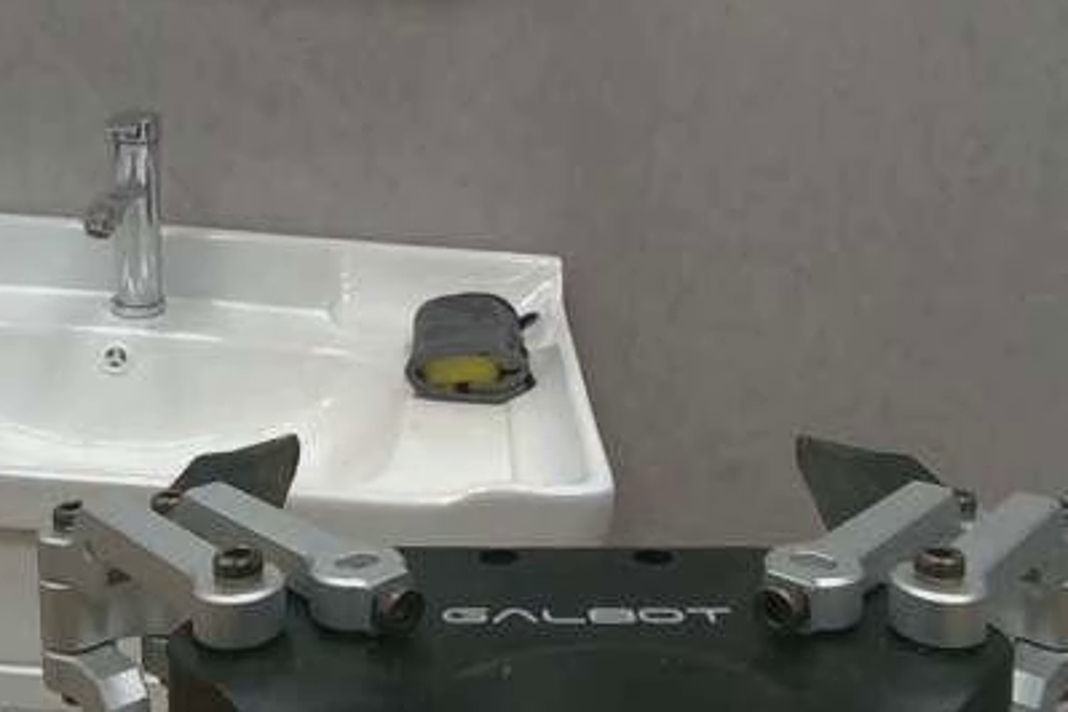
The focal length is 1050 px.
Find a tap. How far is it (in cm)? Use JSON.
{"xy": [140, 156], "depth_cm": 94.2}
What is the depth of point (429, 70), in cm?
102.9
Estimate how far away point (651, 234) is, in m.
1.072
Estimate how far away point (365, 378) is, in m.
0.909
